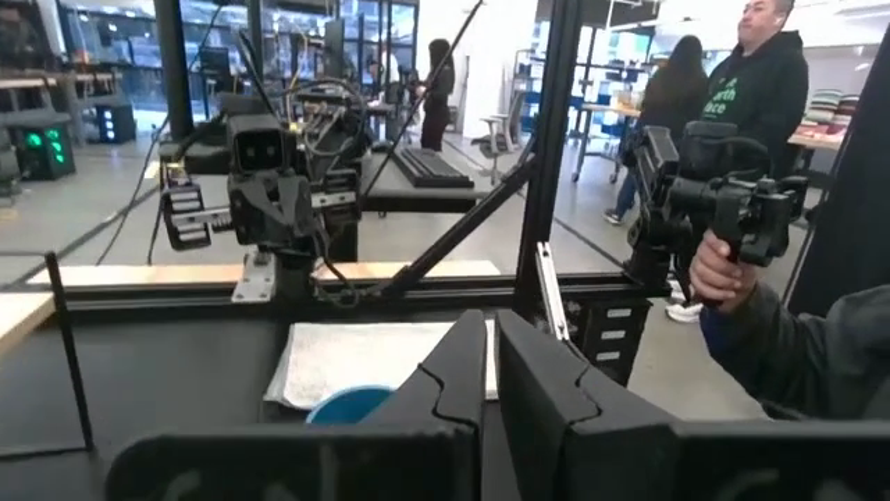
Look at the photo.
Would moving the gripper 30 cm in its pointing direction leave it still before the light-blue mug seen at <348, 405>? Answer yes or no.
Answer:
no
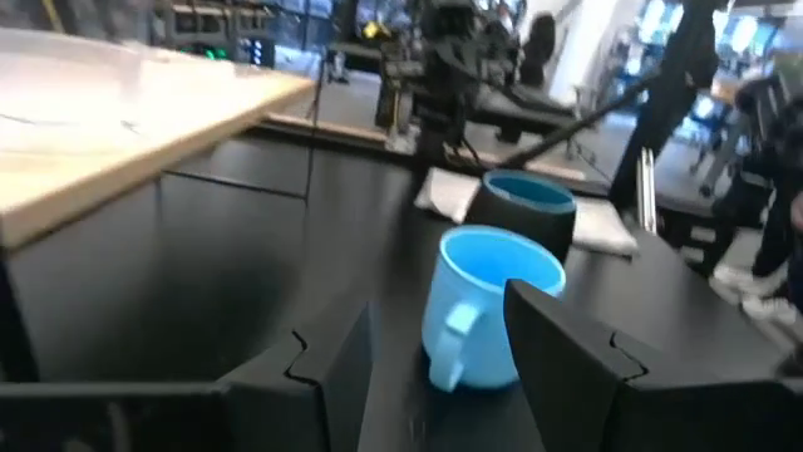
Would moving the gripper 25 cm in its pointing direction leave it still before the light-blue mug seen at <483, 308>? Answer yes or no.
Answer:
no
